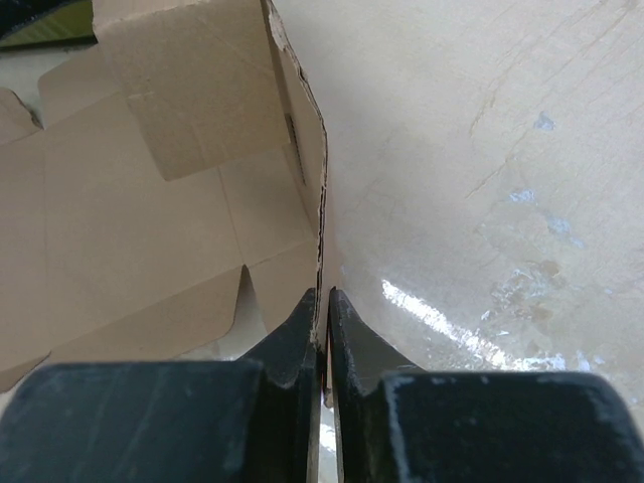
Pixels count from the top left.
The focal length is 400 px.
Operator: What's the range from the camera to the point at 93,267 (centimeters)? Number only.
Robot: 34.3
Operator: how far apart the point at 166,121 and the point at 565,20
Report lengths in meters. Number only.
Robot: 0.374
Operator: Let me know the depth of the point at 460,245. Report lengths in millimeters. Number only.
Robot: 326
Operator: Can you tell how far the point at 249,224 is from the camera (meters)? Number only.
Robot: 0.325
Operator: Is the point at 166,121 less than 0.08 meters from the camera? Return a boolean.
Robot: False
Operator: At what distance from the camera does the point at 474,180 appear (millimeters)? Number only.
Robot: 335
